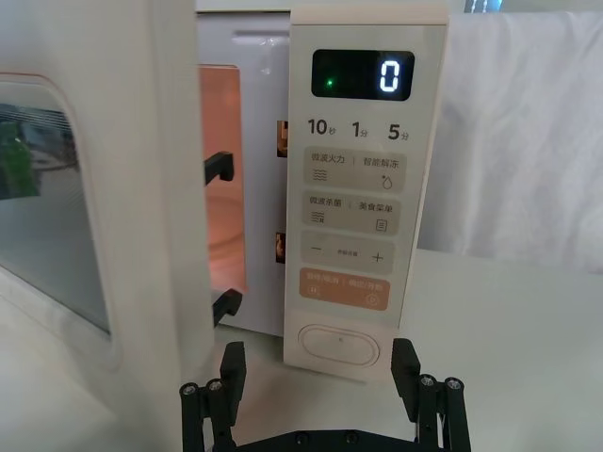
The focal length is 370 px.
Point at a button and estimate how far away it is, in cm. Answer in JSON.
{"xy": [339, 346], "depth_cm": 26.1}
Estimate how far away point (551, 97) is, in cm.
48.1
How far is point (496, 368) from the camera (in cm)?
30.7
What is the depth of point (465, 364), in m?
0.310
